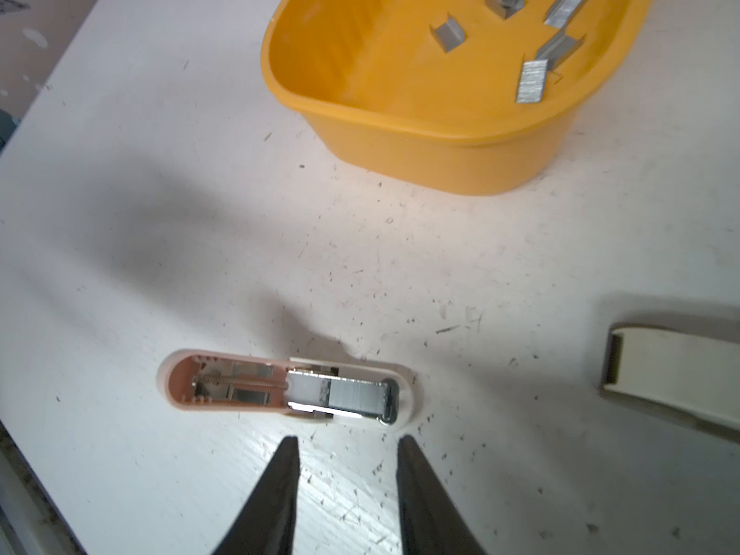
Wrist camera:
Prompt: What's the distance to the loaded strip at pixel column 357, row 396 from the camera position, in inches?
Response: Around 6.1 in.

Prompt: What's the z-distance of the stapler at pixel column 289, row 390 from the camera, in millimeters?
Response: I'd estimate 153 mm.

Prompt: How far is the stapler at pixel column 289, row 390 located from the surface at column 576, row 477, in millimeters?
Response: Roughly 126 mm in a straight line.

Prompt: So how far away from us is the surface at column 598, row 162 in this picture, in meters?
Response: Depth: 0.162 m.

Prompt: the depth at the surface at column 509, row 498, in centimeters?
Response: 13.5 cm from the camera.

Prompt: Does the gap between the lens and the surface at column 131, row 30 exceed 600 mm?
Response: no

